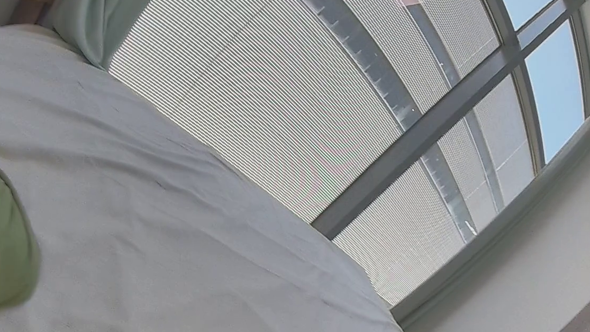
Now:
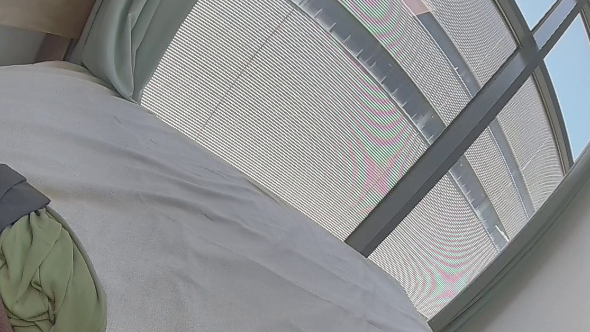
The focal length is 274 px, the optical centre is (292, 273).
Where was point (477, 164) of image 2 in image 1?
[452, 159]
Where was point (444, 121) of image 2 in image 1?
[421, 112]
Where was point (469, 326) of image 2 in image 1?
[431, 316]
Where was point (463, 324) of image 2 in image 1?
[424, 313]
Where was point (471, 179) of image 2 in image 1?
[445, 174]
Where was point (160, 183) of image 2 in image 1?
[115, 149]
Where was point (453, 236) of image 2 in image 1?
[419, 226]
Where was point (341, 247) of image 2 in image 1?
[304, 228]
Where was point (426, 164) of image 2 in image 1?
[397, 152]
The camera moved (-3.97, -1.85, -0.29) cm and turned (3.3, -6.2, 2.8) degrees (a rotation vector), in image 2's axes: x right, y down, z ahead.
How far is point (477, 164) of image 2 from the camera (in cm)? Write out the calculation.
Match in image 1: (452, 159)
Lens distortion: too large to triangulate
Depth by eye ~ 132.3 cm
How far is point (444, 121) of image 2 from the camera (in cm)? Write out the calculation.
Match in image 1: (421, 112)
Lens distortion: too large to triangulate
Depth by eye ~ 125.3 cm
